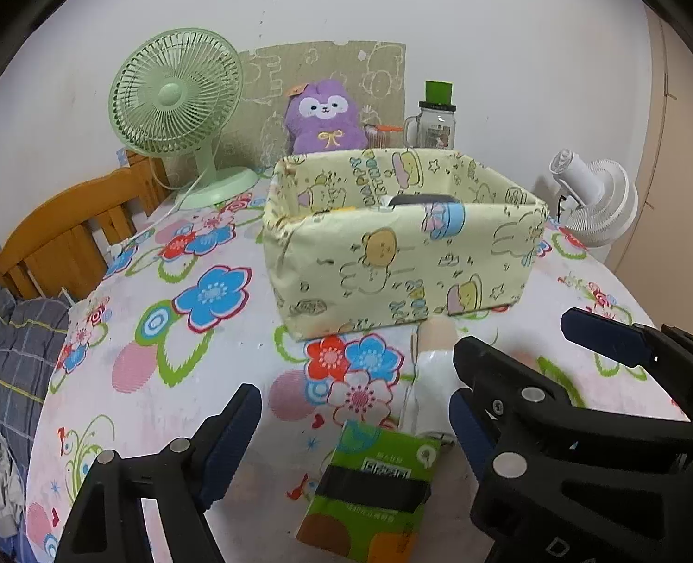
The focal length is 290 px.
Q: Can you tell how far the green tissue packet at (374, 488) is from the camera?
A: about 10.4 centimetres
Q: 110 centimetres — is the purple plush at (325, 115) closer than that to the camera?
A: yes
Q: If I'm looking through this camera, how far away is the green desk fan at (177, 99)?
A: about 29.0 centimetres
Q: Give me the depth of the beige-and-white roll at (436, 359).
A: about 17.4 centimetres
Q: Relative to the pale yellow cartoon-print fabric box at (397, 266), how far back does the green lid at (438, 93) sit?
A: about 26.5 centimetres
Q: Determine whether point (324, 356) or point (420, 410) is closer to the camera.
A: point (420, 410)
